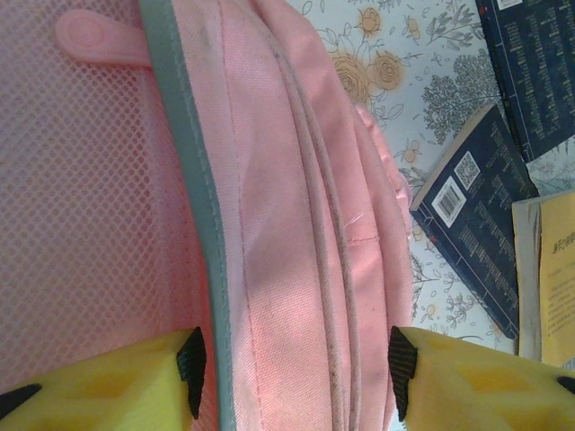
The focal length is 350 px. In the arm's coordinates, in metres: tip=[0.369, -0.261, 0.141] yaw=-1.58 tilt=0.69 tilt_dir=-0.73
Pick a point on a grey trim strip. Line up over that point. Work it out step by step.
Grey trim strip: at (163, 35)
Going straight down, the gripper lands at: (267, 327)
Error right in the image ≈ -0.034 m
Error up in the image ≈ 0.082 m
Image right, in the arm's axes = (cos(yaw), sin(yaw)) = (cos(-1.58), sin(-1.58)) = (-0.009, -1.000)
Image up, in the arm's axes = (-sin(yaw), cos(yaw)) = (1.000, -0.009)
Move = error right × image right + error up × image up = -0.034 × (-0.009, -1.000) + 0.082 × (1.000, -0.009) = (0.082, 0.033) m
Target = tip + move = (0.369, -0.261) + (0.082, 0.033) = (0.451, -0.228) m
Length of the move = √(0.082² + 0.033²) = 0.088 m
Already lined up (within 0.02 m)? 0.088 ≥ 0.02, so no
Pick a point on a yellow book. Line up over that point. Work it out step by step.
Yellow book: at (544, 220)
Going straight down, the gripper lands at: (267, 327)
Error right in the image ≈ 0.306 m
Error up in the image ≈ 0.036 m
Image right, in the arm's axes = (cos(yaw), sin(yaw)) = (cos(-1.58), sin(-1.58)) = (-0.009, -1.000)
Image up, in the arm's axes = (-sin(yaw), cos(yaw)) = (1.000, -0.009)
Move = error right × image right + error up × image up = 0.306 × (-0.009, -1.000) + 0.036 × (1.000, -0.009) = (0.033, -0.306) m
Target = tip + move = (0.369, -0.261) + (0.033, -0.306) = (0.402, -0.567) m
Length of the move = √(0.033² + (-0.306)²) = 0.308 m
Already lined up (within 0.02 m)? 0.308 ≥ 0.02, so no
